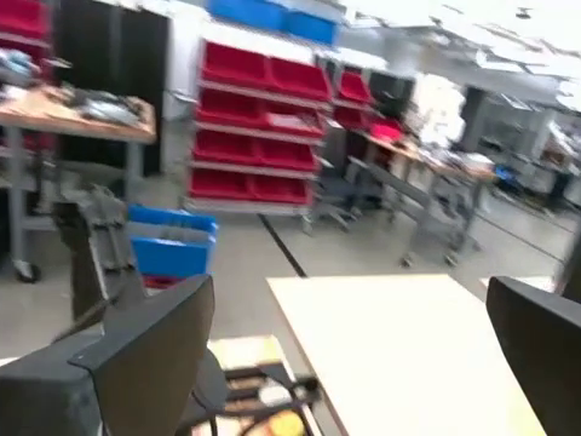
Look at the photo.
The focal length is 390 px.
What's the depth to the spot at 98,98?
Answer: 252.9 centimeters
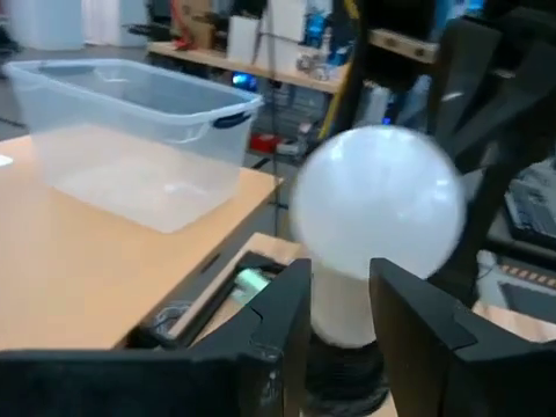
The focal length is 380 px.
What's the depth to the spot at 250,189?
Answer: 103.2 centimeters
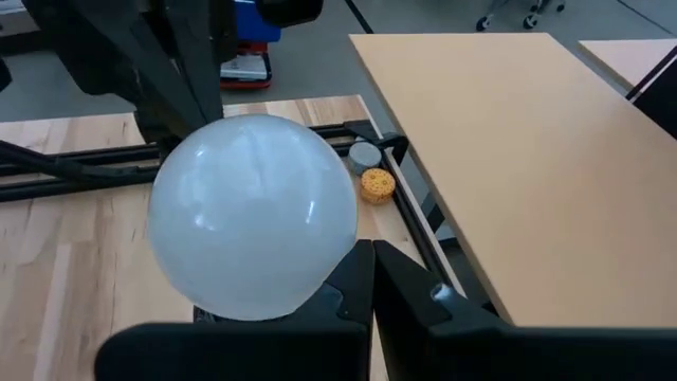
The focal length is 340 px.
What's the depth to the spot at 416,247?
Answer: 58.0 centimeters
